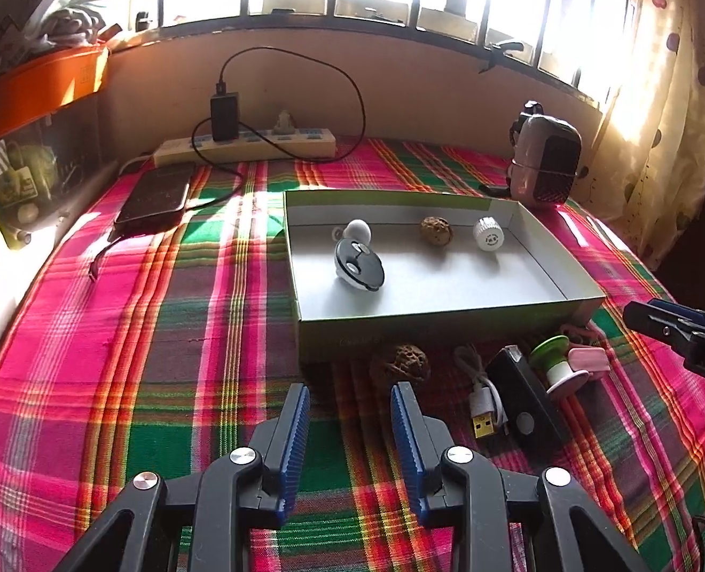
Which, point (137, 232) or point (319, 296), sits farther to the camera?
point (137, 232)

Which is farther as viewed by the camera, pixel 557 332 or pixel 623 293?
pixel 623 293

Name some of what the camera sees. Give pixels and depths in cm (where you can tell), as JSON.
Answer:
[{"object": "green-and-white spool", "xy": [557, 363], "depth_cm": 16.7}, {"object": "white USB cable", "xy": [483, 400]}, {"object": "power strip", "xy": [248, 145], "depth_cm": 39.6}, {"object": "shallow box", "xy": [435, 320], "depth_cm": 17.3}, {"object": "phone", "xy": [157, 200], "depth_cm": 28.4}]

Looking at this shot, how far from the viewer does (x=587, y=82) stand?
516 mm

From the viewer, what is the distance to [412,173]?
1.411 ft

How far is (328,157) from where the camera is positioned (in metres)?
0.436

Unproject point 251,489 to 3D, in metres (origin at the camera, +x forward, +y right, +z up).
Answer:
(0.066, -0.024, -0.049)

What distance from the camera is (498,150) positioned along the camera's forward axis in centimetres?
59.9

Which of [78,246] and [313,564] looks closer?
[313,564]

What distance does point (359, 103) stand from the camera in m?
0.503

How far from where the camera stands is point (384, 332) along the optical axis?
6.74 inches

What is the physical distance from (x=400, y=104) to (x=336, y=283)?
43.7 centimetres

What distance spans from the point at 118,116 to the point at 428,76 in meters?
0.536

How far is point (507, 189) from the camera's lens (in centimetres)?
42.3

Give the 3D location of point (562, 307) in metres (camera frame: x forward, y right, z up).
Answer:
(0.196, 0.146, -0.012)

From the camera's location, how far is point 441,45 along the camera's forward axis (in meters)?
0.447

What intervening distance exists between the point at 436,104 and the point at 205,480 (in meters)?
0.624

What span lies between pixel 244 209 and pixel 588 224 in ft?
1.622
